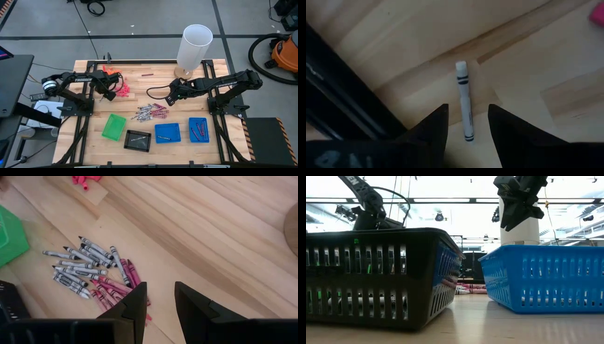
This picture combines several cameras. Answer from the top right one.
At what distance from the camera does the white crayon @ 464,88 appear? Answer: 13 cm
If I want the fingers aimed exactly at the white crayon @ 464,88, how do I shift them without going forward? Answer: 0 cm to the left, then 1 cm up
